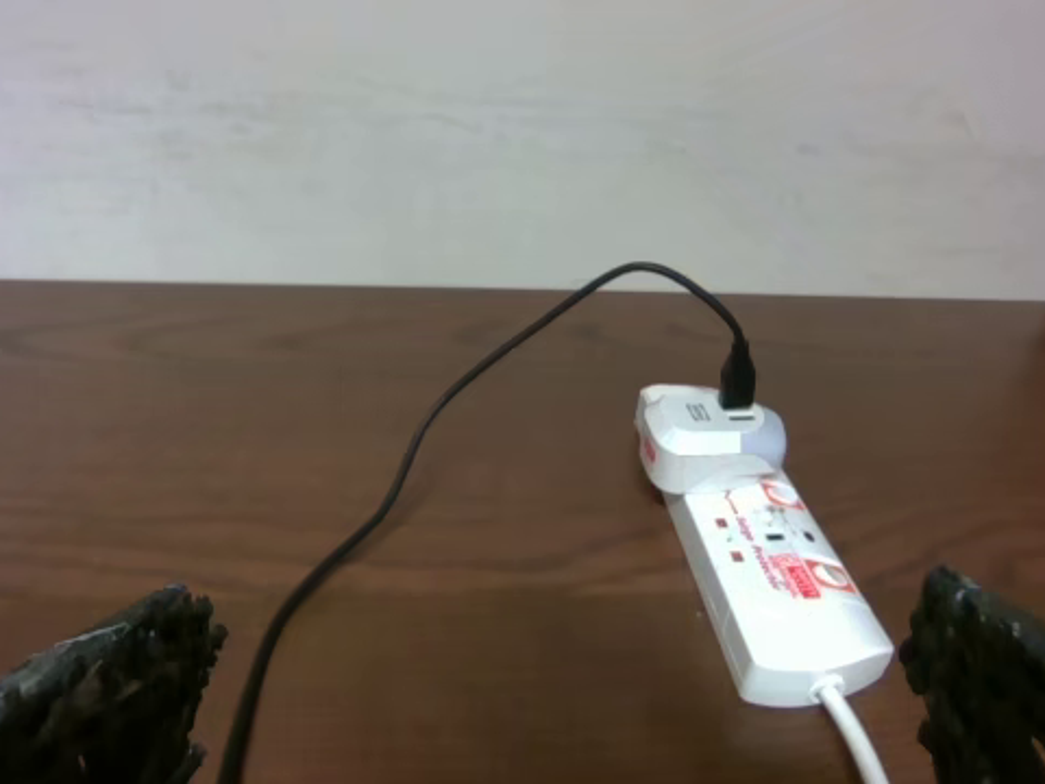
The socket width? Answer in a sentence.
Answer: For the socket, the width is 6.6cm.
